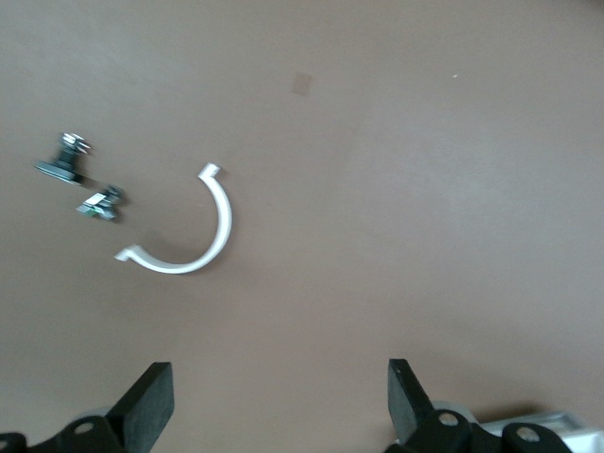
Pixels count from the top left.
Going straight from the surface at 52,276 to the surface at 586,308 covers 81.8 cm.
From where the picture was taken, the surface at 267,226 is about 53.9 cm away.
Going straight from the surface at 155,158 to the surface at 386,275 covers 38.0 cm.
